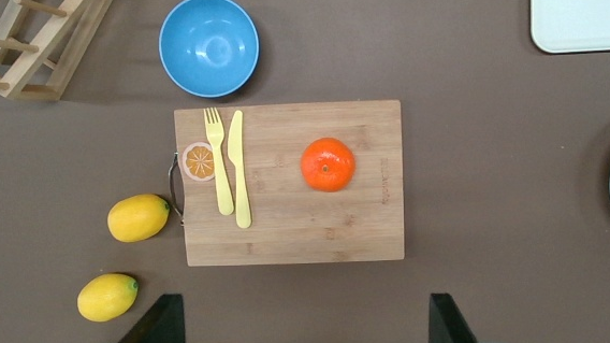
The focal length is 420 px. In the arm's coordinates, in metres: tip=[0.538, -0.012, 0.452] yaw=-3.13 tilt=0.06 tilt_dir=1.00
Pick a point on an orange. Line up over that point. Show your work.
Orange: pixel (327, 162)
Going straight down, the gripper lands at: (336, 150)
Error right in the picture ≈ -0.013 m
Error up in the picture ≈ -0.015 m
Picture right, in the arm's axes = (cos(yaw), sin(yaw)) = (cos(-3.13), sin(-3.13)) = (-1.000, -0.012)
Picture up, in the arm's axes = (-sin(yaw), cos(yaw)) = (0.012, -1.000)
Move = error right · picture right + error up · picture up = -0.013 · (-1.000, -0.012) + (-0.015) · (0.012, -1.000) = (0.013, 0.015) m
New position = tip + move = (0.538, -0.012) + (0.013, 0.015) = (0.551, 0.003) m
Distance to move = √(0.013² + 0.015²) = 0.01985 m
Lined up before moving (within 0.02 m)? 0.01985 < 0.02, so yes
